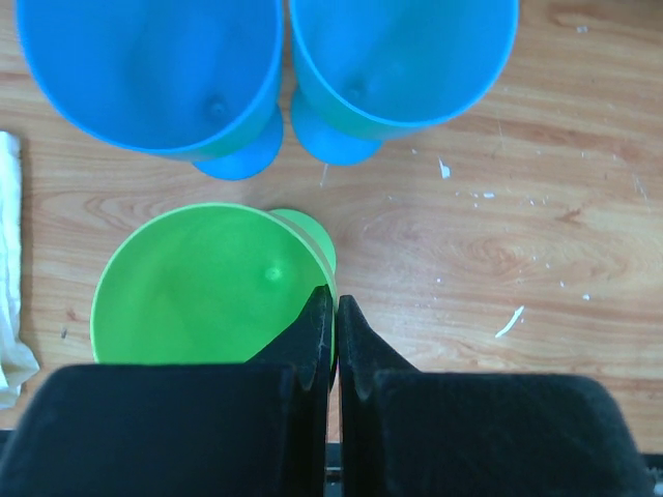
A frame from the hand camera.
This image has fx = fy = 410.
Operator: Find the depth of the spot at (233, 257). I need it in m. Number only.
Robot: 0.170
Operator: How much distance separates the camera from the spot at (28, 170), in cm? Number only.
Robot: 27.6
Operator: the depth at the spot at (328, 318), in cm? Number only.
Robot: 11.4
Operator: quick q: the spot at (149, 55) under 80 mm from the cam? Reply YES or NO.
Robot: NO
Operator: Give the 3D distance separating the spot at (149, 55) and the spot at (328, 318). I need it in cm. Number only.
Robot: 16.5
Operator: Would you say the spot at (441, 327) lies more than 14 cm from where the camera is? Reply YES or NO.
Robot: YES
